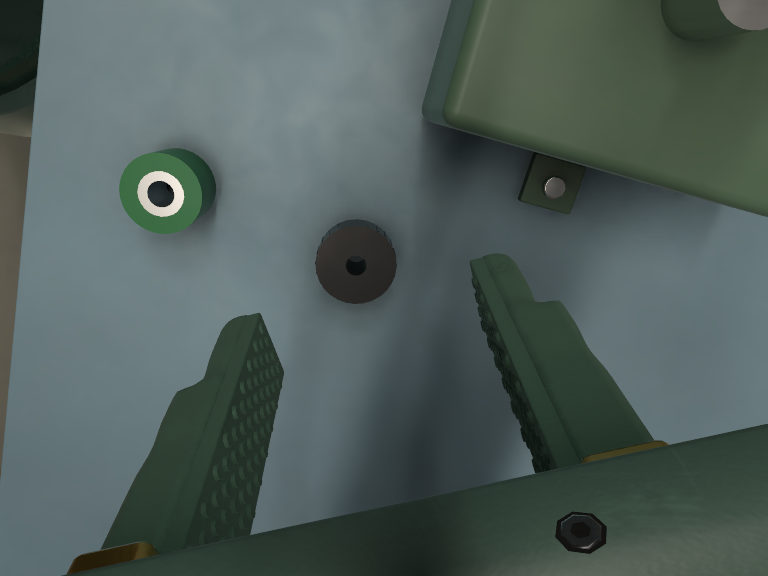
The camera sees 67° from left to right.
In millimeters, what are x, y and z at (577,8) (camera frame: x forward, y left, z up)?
(172, -58, 83)

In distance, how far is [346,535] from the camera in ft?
0.205

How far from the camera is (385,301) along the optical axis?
0.271 m

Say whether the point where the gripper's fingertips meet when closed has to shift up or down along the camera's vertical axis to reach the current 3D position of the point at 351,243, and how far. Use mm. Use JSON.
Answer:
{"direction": "up", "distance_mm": 26}

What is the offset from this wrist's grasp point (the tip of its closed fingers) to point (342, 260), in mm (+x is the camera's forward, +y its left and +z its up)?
(89, 14, 19)

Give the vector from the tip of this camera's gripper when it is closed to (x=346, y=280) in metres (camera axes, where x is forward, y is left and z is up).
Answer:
(0.092, 0.013, 0.011)

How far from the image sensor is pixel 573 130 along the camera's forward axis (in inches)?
7.19

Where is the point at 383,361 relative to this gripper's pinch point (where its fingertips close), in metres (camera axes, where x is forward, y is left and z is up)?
(0.128, -0.003, -0.028)

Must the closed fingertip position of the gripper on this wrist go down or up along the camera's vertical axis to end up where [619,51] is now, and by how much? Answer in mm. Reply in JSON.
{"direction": "up", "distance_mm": 80}

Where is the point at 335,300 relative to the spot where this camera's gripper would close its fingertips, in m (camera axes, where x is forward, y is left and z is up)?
(0.118, 0.020, 0.002)

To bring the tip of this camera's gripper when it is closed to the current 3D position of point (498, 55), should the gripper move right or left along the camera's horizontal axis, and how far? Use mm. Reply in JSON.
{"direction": "right", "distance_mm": 38}

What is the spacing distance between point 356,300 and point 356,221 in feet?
0.110

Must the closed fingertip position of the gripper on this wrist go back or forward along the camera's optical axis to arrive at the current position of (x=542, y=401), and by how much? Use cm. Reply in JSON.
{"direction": "back", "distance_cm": 6.0}

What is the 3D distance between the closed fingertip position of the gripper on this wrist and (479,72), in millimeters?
84

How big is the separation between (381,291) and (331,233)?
0.033m

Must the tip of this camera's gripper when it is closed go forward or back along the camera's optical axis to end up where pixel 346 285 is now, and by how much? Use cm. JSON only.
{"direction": "forward", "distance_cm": 9.3}

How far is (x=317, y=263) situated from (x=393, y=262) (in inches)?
1.25

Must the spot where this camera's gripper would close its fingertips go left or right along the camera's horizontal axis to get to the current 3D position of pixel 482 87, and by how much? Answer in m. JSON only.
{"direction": "right", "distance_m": 0.033}

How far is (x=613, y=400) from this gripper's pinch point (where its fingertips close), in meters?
0.075

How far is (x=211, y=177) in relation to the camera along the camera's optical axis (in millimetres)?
246
